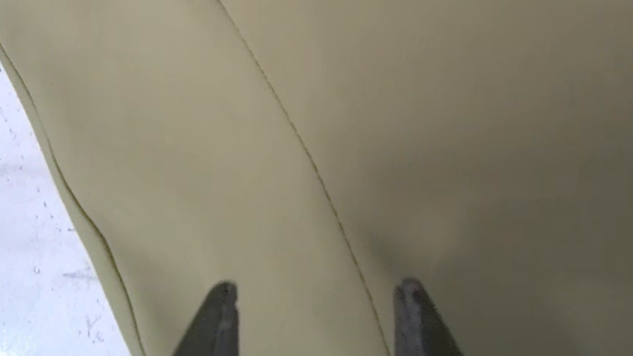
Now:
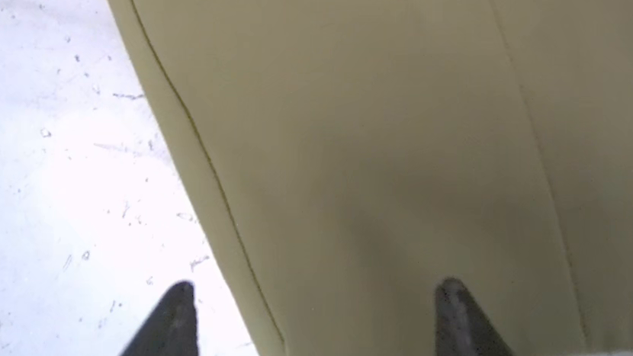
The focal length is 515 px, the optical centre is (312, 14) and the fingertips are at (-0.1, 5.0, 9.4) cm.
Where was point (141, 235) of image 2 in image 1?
[101, 351]
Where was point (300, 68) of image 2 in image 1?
[168, 181]
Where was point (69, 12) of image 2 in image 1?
[36, 167]
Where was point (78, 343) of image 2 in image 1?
out of view
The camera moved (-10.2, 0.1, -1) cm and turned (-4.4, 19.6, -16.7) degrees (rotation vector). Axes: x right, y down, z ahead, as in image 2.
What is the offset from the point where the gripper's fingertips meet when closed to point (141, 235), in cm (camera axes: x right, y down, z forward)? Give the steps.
Match in image 1: (101, 351)
Lens distortion: small
Without the rotation = (101, 351) rotated by (4.4, -19.6, 16.7) degrees = (-244, 261)
Disparity in x = -244 - 141 = -385 px
Pixels from centre = -244 - 312 = -556 px
Depth = (focal length * move right - pixels from centre * move ahead) / disparity = (515 * (-10.2) - (-556) * (-1)) / (-385) = (-5253 - 556) / (-385) = -5809 / (-385) = 15.1 cm
Right of the camera ≈ -5.0 cm
Down from the camera ≈ 6.1 cm
From the fingertips = (right, down, depth) - fingertips = (-5.0, 6.1, 15.1) - (-0.1, 5.0, 9.4) = (-4.9, 1.1, 5.7) cm
Between the fingers? no
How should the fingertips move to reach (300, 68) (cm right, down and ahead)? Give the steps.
Match in image 1: (168, 181)
Lens distortion: small
Without the rotation = (168, 181) rotated by (4.4, -19.6, 16.7) degrees = (-91, 81)
Disparity in x = -91 - 300 = -391 px
Pixels from centre = -91 - 312 = -403 px
Depth = (focal length * move right - pixels from centre * move ahead) / disparity = (515 * (-10.2) - (-403) * (-1)) / (-391) = (-5253 - 403) / (-391) = -5656 / (-391) = 14.5 cm
Right of the camera = (x - centre x) * depth / focal length = (300 - 312) * 14.5 / 515 = -0.3 cm
Down from the camera = (y - centre y) * depth / focal length = (68 - 14) * 14.5 / 515 = 1.5 cm
From the fingertips = (right, down, depth) - fingertips = (-0.3, 1.5, 14.5) - (-0.1, 5.0, 9.4) = (-0.2, -3.5, 5.1) cm
Between the fingers? no
